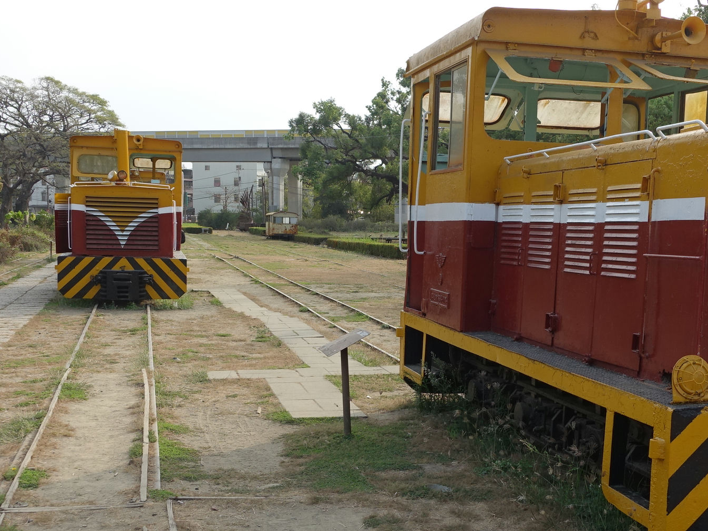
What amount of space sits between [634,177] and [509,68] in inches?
70.8

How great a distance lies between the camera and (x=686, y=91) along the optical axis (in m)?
6.69

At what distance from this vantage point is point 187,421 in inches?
337

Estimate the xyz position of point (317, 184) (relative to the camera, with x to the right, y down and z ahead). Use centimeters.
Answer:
(-231, -513, 5986)

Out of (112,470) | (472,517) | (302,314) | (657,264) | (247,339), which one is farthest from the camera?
(302,314)

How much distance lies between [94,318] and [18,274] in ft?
37.5

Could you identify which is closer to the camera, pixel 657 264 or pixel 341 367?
pixel 657 264

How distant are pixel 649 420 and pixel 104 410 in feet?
19.9

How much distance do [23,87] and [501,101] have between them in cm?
5542

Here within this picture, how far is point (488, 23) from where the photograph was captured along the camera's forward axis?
21.3 feet

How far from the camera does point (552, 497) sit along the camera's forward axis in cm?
577

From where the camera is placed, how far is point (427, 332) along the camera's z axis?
26.4ft

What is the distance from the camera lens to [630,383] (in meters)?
4.83

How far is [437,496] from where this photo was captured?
20.1ft

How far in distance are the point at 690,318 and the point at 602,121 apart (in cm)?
281

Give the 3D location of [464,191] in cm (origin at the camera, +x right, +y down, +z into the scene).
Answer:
(85, -56, 704)

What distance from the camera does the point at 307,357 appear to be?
1250cm

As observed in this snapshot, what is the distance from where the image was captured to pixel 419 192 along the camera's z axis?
824 cm

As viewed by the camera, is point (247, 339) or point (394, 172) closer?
point (247, 339)

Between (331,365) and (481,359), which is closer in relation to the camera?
(481,359)

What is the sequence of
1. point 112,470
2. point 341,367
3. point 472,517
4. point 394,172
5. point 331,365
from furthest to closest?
point 394,172 → point 331,365 → point 341,367 → point 112,470 → point 472,517

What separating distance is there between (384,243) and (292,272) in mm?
13822

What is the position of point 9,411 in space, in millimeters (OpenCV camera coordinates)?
(-3271, 1397, 8870)
